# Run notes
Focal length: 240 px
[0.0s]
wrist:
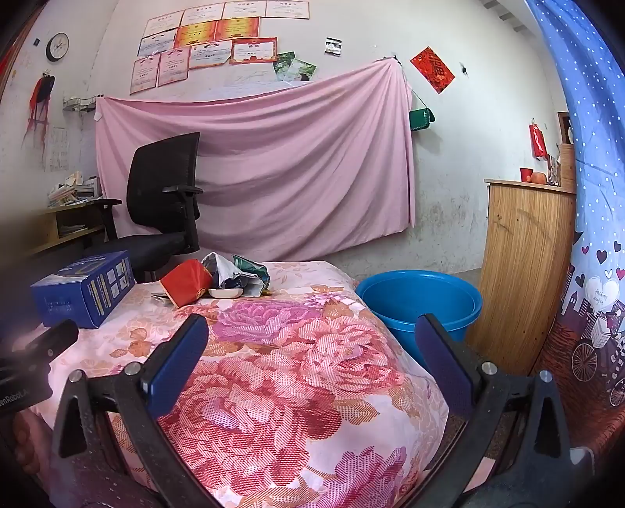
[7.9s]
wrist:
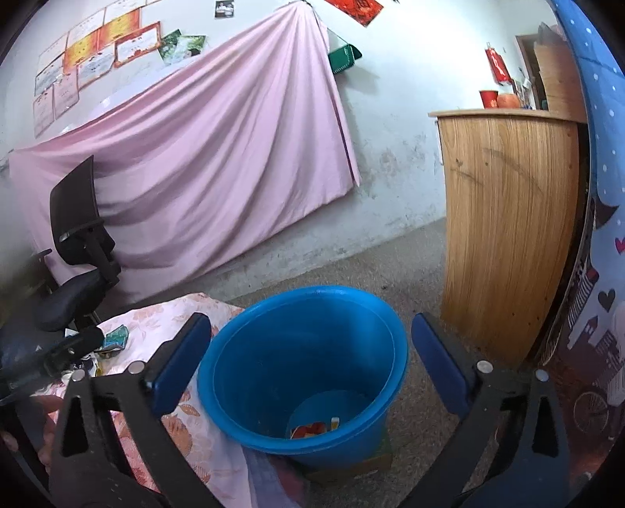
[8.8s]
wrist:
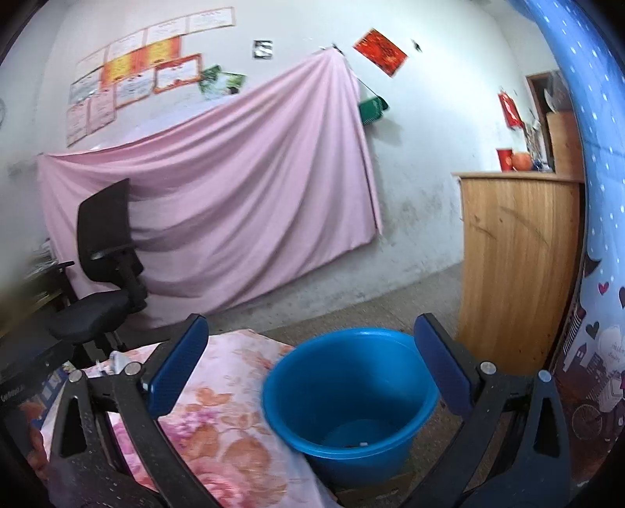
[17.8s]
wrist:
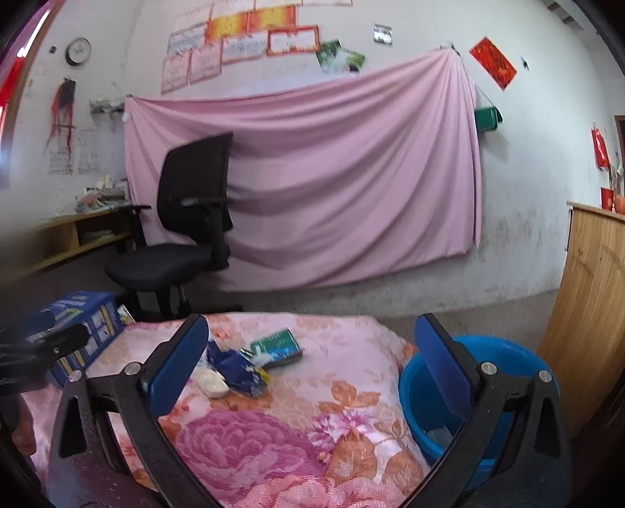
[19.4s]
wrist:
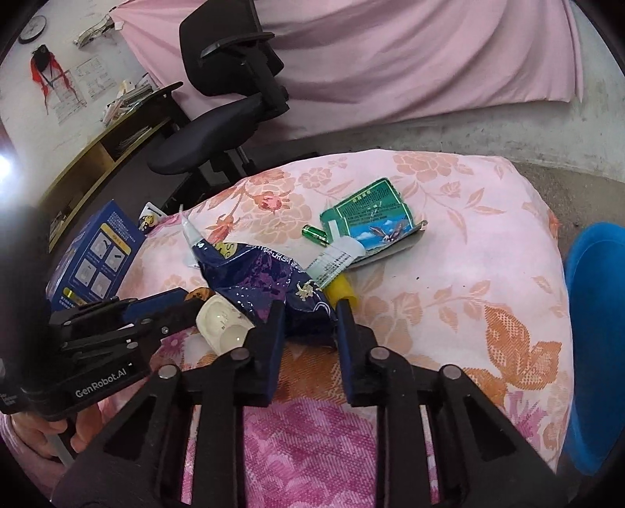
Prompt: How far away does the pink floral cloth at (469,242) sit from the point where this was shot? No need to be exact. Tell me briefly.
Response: Approximately 136 mm.

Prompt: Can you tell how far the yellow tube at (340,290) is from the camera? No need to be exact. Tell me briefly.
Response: 135 mm.

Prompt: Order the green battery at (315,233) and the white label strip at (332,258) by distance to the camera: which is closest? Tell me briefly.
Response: Looks like the white label strip.

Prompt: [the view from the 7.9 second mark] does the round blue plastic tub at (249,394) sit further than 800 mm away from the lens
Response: no

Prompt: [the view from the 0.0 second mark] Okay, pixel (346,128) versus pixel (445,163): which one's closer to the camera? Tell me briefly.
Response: Pixel (346,128).

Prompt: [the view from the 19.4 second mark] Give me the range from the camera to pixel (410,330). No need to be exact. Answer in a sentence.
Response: It's roughly 113 mm from the lens.

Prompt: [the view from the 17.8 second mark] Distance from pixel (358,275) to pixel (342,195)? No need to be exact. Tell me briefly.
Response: Estimated: 386 mm.

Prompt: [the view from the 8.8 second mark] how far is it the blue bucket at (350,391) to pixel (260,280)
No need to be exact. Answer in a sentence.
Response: It's about 816 mm.

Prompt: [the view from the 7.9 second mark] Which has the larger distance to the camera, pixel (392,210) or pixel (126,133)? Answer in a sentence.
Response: That would be pixel (392,210).

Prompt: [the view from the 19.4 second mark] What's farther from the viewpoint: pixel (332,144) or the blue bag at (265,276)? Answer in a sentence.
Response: Pixel (332,144) sits farther back.

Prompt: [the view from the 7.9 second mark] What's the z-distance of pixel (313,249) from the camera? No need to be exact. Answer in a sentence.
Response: Pixel (313,249) sits about 1331 mm away.

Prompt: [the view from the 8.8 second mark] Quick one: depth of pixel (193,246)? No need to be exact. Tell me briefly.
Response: About 1075 mm from the camera.

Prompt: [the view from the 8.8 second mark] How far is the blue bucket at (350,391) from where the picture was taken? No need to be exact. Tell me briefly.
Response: About 449 mm.

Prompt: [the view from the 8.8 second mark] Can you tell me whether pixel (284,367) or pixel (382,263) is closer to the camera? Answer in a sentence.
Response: Pixel (284,367) is closer to the camera.

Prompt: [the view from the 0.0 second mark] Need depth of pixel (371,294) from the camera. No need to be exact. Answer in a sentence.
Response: I'd say 521 mm.

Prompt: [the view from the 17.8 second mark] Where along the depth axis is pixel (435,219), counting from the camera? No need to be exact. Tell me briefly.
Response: Roughly 1034 mm from the viewpoint.

